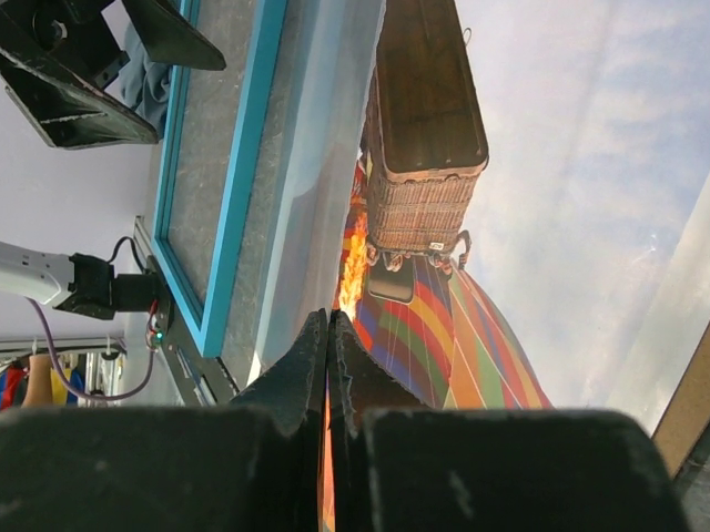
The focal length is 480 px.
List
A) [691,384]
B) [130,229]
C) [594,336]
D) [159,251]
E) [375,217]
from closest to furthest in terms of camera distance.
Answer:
[691,384]
[594,336]
[375,217]
[159,251]
[130,229]

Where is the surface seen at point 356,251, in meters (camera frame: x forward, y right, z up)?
(0.303, 0.001, 0.009)

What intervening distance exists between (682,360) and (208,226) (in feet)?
1.707

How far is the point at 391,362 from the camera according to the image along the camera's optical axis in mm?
270

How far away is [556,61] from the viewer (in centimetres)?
19.3

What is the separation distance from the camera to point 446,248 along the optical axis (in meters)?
0.238

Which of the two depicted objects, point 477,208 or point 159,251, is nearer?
point 477,208

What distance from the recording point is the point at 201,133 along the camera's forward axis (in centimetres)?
62.0

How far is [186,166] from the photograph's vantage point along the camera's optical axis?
2.203 ft

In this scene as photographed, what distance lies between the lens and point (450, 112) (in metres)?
0.240

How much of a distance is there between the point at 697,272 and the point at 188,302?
1.782 feet

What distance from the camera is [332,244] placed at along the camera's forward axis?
0.327 meters

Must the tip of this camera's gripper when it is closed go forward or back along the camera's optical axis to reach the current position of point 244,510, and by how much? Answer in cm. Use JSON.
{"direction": "back", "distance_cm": 11.7}

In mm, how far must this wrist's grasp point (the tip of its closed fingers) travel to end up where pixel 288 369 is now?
55

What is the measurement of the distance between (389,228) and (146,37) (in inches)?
10.22

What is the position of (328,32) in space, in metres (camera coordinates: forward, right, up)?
(0.339, -0.019, 0.166)

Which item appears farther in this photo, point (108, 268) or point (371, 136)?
point (108, 268)

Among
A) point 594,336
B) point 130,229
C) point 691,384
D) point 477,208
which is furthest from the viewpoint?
point 130,229

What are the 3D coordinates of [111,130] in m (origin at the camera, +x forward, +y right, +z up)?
(0.315, -0.165, 0.092)

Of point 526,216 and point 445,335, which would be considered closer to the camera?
point 526,216

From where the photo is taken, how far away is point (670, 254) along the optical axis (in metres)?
0.157

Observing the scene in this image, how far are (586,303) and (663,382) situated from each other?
0.036m

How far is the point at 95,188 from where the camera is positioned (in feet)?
3.144

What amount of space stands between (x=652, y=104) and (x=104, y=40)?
1.220 feet

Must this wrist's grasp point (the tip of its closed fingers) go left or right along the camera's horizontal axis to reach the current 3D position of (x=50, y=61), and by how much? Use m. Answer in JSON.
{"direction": "left", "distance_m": 0.180}

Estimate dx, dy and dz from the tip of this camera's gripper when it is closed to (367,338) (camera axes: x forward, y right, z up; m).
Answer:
(0.140, 0.016, -0.026)

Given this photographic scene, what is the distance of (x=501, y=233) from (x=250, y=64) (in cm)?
31.7
